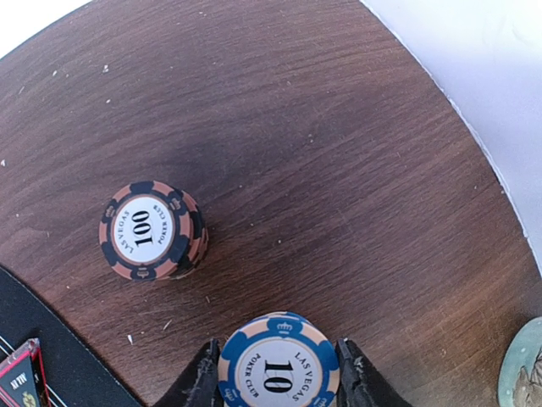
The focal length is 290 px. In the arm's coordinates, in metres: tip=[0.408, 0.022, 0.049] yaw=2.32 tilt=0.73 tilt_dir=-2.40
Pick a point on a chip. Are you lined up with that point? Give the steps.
Chip: pixel (277, 360)
Where the gripper would land if lowered vertically: (279, 355)
Error right in the image ≈ -0.001 m
Error up in the image ≈ 0.001 m
Image right, in the arm's axes = (cos(yaw), sin(yaw)) = (cos(2.32), sin(2.32)) = (-0.681, 0.732)
Image up, in the arm's axes = (-sin(yaw), cos(yaw)) = (-0.732, -0.681)
Move = error right × image right + error up × image up = -0.001 × (-0.681, 0.732) + 0.001 × (-0.732, -0.681) = (0.000, -0.001) m
New position = tip + move = (0.408, 0.022) + (0.000, -0.001) = (0.408, 0.021) m
Distance to move = √(0.000² + (-0.001)²) = 0.001 m
Lined up (within 0.02 m)? 0.001 < 0.02, so yes
